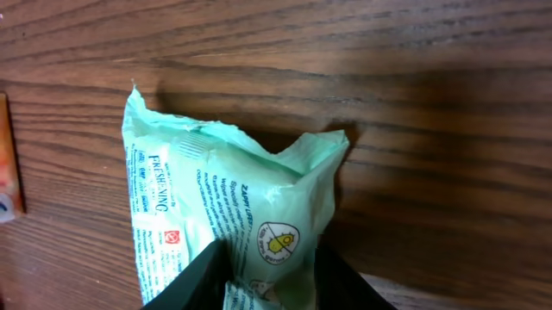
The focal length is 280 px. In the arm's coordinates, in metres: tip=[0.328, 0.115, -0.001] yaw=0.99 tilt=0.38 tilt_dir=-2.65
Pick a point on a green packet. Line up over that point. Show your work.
Green packet: at (216, 198)
Where the gripper would land: (272, 256)
Gap right in the image ≈ -0.016 m
Gap up in the image ≈ 0.021 m
Image right, in the arm's axes = (cos(yaw), sin(yaw)) = (cos(0.99), sin(0.99)) = (0.549, 0.836)
Image up, in the arm's axes = (-sin(yaw), cos(yaw)) = (-0.836, 0.549)
Move = gap right × image right + gap up × image up = -0.016 × (0.549, 0.836) + 0.021 × (-0.836, 0.549) = (-0.026, -0.002) m
Goal = tip + move = (0.328, 0.115) + (-0.026, -0.002) = (0.302, 0.113) m
Distance to move = √((-0.026)² + (-0.002)²) = 0.026 m
Already lined up (within 0.02 m)? 0.026 ≥ 0.02, so no
